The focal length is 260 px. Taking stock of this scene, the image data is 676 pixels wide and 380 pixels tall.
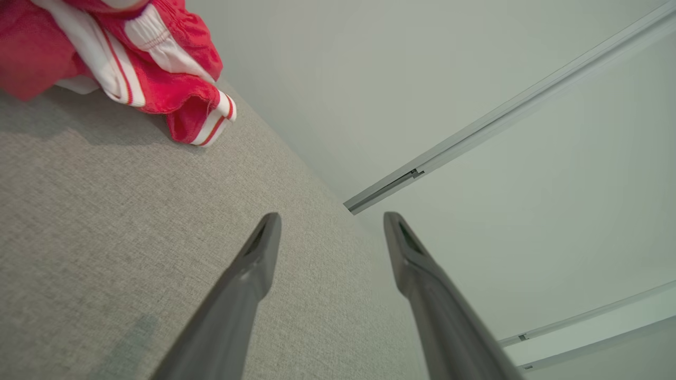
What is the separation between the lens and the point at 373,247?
0.477 meters

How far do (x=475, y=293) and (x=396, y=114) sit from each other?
79.0 cm

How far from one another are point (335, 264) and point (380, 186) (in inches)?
19.86

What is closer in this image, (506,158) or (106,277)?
(106,277)

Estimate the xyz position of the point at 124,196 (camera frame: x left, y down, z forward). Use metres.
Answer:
(0.135, -0.004, 0.160)

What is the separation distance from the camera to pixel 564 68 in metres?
0.582

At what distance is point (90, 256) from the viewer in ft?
0.427

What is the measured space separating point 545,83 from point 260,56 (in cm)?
68.4

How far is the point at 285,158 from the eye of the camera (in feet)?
1.250

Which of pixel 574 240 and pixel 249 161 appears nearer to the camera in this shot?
pixel 249 161

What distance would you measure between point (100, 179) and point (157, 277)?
7.0 centimetres

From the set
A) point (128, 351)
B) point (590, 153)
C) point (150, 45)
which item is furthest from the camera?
point (590, 153)

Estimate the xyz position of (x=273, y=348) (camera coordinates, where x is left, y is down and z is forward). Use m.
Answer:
(0.048, 0.109, 0.191)

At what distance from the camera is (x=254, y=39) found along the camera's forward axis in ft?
1.895

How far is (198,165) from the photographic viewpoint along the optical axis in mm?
223

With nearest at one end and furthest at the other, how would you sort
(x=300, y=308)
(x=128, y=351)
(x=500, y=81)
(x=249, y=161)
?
(x=128, y=351) → (x=300, y=308) → (x=249, y=161) → (x=500, y=81)

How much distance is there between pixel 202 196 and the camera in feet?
0.685

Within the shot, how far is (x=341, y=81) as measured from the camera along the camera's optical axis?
0.625 m

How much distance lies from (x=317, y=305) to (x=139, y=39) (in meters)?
0.244

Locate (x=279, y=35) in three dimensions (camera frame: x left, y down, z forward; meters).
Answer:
(0.133, -0.376, 0.573)

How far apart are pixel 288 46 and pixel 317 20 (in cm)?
8.3

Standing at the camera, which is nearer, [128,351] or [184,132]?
[128,351]

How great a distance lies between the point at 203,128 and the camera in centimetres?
21.7
